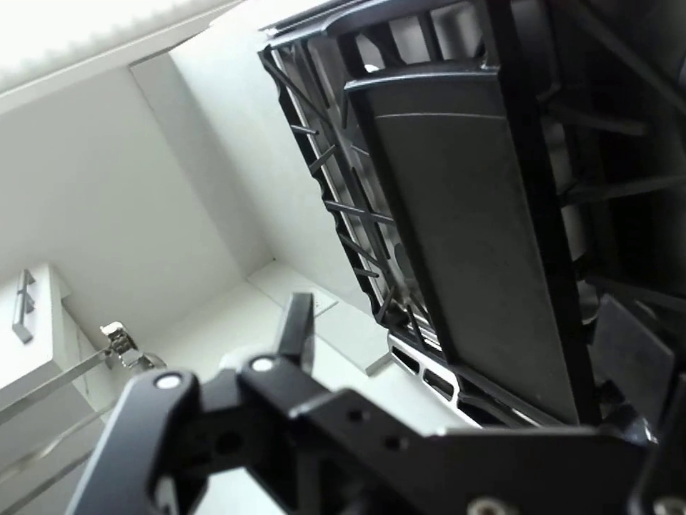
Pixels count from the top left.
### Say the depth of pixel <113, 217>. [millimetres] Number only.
1366

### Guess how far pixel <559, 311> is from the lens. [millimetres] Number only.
445

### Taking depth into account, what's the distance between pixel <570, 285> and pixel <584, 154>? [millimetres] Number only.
111

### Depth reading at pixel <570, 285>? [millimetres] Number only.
440

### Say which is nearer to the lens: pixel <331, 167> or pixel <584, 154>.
pixel <584, 154>

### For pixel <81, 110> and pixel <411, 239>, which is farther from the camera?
pixel <81, 110>

